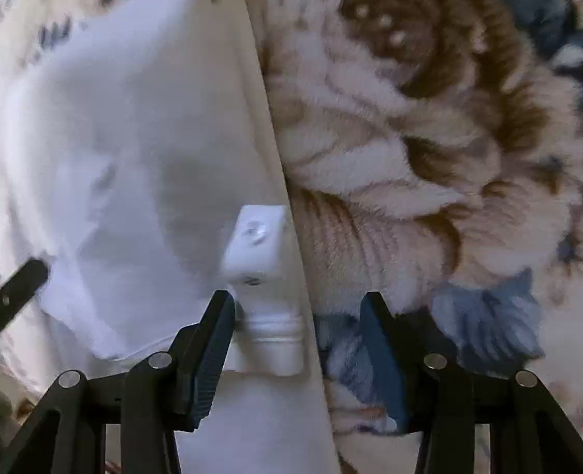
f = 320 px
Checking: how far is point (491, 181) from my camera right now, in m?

It's 0.099m away.

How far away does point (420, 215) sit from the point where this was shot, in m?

0.111m.

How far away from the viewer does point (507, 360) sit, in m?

0.108m.

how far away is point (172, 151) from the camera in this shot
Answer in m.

0.115m or so.

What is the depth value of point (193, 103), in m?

The depth is 0.109m.

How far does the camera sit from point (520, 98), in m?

Point (520, 98) sits about 0.086m away.

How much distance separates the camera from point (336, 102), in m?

0.110m, roughly.

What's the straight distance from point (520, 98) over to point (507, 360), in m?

Roughly 0.107m in a straight line.

